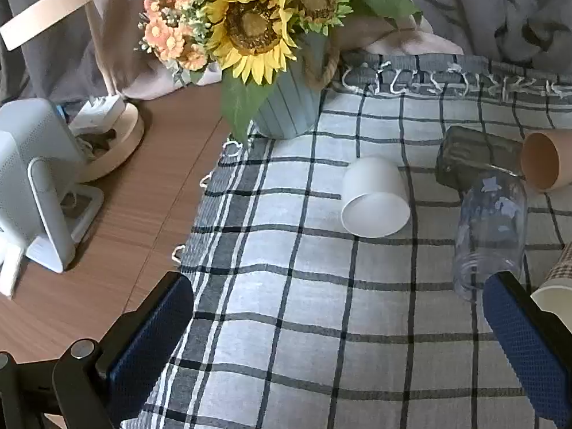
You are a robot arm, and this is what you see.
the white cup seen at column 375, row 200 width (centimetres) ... 6
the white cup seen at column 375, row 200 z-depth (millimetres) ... 331
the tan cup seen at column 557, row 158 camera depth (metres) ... 0.36
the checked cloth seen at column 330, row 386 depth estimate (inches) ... 10
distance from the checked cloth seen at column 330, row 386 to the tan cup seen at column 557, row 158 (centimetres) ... 34
